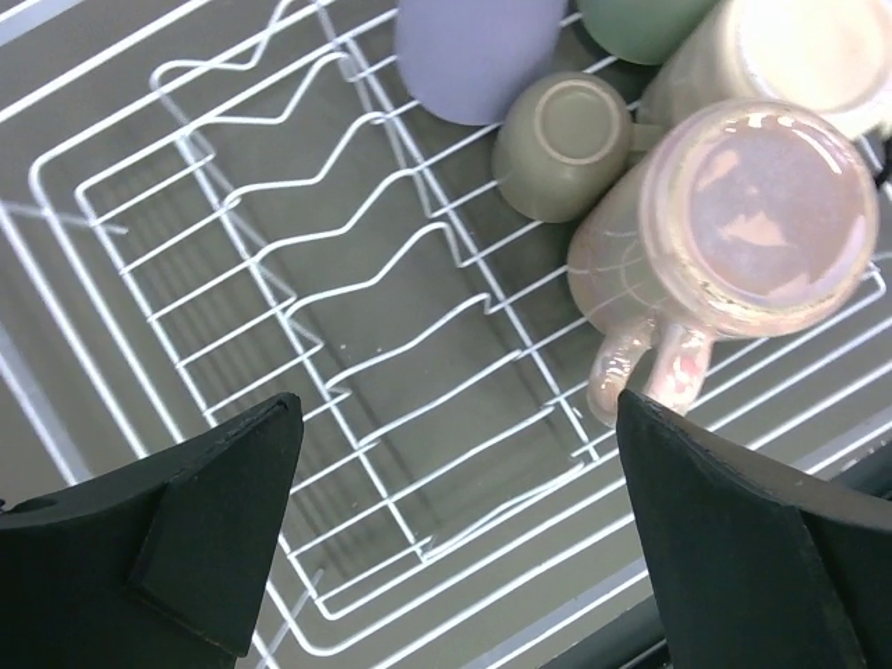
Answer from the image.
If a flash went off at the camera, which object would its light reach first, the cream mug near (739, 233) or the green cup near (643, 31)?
the cream mug
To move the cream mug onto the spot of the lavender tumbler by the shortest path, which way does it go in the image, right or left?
left
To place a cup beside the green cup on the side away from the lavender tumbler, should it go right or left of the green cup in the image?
right
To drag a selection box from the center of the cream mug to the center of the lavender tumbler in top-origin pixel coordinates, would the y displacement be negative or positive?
negative
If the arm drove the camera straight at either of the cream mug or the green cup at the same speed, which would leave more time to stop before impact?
the green cup
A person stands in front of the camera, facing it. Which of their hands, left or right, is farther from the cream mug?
right
